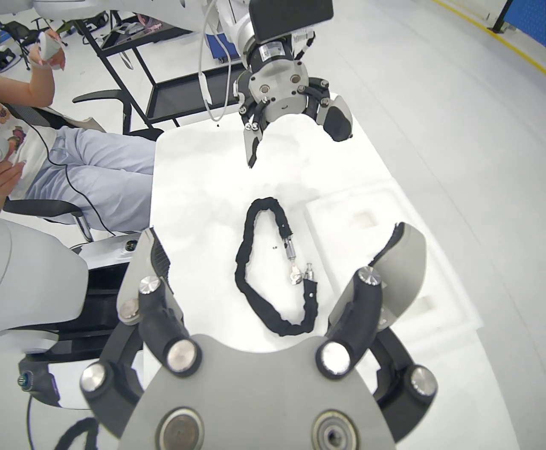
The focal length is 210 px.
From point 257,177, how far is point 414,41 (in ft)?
8.086

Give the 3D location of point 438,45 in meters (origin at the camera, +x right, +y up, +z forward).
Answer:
(1.613, 1.606, 1.716)

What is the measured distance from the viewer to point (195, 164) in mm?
566

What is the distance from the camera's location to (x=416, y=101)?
1.415 meters

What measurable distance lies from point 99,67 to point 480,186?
3.610m

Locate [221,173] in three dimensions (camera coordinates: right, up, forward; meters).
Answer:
(-0.123, 0.113, 0.541)

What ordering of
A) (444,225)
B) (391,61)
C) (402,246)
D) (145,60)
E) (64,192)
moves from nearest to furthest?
(402,246), (64,192), (444,225), (391,61), (145,60)

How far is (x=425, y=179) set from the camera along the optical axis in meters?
1.138

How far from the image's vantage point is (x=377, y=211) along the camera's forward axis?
1.352 feet

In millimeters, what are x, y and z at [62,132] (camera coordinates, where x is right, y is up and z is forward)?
(-722, 294, 669)

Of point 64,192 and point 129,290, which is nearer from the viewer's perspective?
point 129,290

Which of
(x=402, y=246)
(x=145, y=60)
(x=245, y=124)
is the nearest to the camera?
(x=402, y=246)

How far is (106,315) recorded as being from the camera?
27.42 inches

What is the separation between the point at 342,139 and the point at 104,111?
240.8 cm

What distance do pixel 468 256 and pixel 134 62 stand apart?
3.326 metres

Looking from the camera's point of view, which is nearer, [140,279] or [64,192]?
[140,279]

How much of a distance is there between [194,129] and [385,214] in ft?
1.915

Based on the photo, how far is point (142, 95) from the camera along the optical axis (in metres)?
1.847

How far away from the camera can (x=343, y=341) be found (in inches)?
2.55

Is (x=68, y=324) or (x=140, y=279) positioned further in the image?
(x=68, y=324)

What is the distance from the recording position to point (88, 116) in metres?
1.799

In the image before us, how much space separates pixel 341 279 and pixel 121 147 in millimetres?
816

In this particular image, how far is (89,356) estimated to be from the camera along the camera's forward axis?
0.615 metres
